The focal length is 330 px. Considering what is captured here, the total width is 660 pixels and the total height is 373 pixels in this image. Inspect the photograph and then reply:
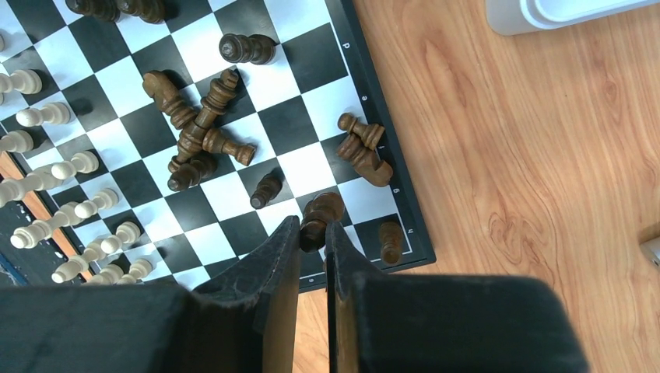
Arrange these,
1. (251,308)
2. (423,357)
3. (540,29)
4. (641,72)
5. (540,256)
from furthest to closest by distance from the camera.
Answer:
(540,256) → (641,72) → (540,29) → (251,308) → (423,357)

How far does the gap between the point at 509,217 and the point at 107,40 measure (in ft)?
0.967

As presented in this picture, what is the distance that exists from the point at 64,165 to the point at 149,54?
0.096 m

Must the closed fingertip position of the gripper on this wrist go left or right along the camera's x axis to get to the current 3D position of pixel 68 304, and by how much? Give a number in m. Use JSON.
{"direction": "left", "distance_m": 0.019}

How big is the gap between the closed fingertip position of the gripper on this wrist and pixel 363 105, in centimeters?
9.1

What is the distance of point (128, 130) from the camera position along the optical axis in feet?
0.767

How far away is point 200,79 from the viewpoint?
0.214 metres

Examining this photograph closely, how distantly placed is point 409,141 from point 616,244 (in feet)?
0.527

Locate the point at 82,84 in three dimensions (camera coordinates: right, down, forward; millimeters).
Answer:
(-167, -69, 227)

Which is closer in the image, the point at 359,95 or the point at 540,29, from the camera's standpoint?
the point at 540,29

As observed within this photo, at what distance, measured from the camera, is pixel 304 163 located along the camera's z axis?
0.733 feet

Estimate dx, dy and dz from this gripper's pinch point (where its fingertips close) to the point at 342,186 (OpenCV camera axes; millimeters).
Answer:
(16, -16, 76)

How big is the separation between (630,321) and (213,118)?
333 millimetres

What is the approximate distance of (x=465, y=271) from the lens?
0.253 meters

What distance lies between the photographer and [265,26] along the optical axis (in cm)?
19.6

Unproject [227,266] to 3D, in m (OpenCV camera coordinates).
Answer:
(-0.079, 0.065, 0.265)

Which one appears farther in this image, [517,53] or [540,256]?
[540,256]

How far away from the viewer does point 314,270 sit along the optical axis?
25.4 centimetres

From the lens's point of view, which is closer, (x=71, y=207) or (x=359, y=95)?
(x=359, y=95)

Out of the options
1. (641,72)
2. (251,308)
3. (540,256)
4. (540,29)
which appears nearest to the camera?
(251,308)

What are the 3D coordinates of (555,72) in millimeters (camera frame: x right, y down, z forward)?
(136, -67, 197)

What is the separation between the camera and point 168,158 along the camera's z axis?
0.237 m

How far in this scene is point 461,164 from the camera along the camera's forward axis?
0.225m

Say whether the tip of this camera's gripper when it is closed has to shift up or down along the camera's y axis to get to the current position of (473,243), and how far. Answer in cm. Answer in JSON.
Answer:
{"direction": "down", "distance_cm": 2.5}

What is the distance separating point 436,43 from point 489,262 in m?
0.160

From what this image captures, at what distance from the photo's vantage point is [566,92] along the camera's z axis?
20.0 cm

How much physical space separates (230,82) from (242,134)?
0.036 meters
